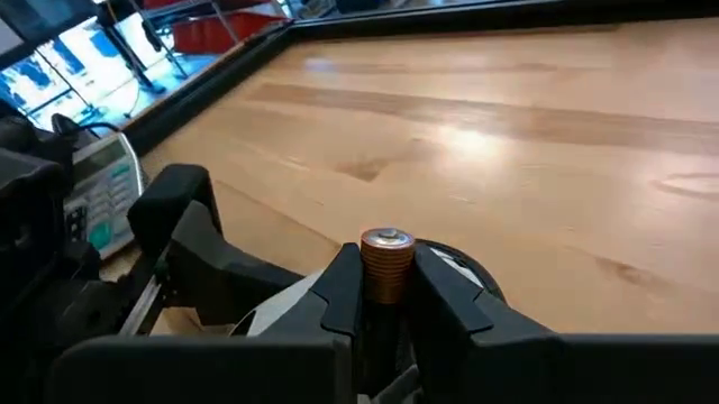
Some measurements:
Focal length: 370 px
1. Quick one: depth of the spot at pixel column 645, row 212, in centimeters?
about 16.8 centimeters
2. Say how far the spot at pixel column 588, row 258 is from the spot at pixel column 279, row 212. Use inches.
about 8.0 inches
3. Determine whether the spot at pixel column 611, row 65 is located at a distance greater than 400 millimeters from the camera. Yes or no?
no
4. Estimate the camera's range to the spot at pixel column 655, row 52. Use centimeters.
about 24.7 centimeters
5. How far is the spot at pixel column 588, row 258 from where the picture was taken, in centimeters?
about 16.2 centimeters
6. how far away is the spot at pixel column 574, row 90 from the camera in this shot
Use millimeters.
about 251 millimeters
